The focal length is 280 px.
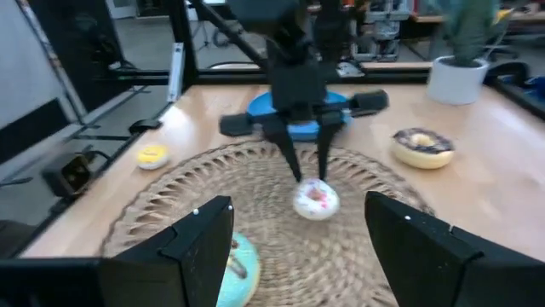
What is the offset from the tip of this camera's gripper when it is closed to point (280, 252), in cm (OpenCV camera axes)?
(-0.6, 7.5, 16.6)

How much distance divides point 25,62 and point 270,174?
2.653 meters

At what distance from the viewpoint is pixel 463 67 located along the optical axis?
54.6 centimetres

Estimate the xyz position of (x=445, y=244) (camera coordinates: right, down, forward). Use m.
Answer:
(0.040, 0.020, 0.065)

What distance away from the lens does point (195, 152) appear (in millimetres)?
448

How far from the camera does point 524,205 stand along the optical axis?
323mm

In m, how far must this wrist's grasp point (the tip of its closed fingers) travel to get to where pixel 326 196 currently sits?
0.188

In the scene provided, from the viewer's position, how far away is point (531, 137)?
0.444m

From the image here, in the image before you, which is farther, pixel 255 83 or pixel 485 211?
pixel 255 83

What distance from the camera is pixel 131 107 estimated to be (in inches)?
112.36

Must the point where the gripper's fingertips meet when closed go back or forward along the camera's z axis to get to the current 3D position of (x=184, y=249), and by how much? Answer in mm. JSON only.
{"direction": "back", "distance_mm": 47}

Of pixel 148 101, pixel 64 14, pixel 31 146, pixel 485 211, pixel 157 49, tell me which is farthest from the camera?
pixel 157 49

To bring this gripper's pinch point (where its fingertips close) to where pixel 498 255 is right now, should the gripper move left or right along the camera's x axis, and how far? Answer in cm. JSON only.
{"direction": "right", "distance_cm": 3.8}

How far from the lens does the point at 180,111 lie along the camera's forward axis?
1.930 feet

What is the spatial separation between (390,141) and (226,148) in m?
0.268

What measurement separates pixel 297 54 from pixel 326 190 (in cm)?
14.4

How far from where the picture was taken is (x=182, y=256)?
0.060 metres

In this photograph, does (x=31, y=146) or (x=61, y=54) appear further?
(x=61, y=54)

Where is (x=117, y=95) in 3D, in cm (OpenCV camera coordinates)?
(-176.0, -68.9, 305.6)

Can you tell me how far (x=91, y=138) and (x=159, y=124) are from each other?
216.3cm

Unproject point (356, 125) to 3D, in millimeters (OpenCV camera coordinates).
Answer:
(146, -59, 504)

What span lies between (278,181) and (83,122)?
2836 mm

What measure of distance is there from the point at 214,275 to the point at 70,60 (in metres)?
3.106

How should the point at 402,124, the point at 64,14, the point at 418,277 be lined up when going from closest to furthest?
the point at 418,277 < the point at 402,124 < the point at 64,14

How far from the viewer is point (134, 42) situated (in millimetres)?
3894

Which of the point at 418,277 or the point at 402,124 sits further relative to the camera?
the point at 402,124

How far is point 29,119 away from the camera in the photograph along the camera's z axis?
2104mm
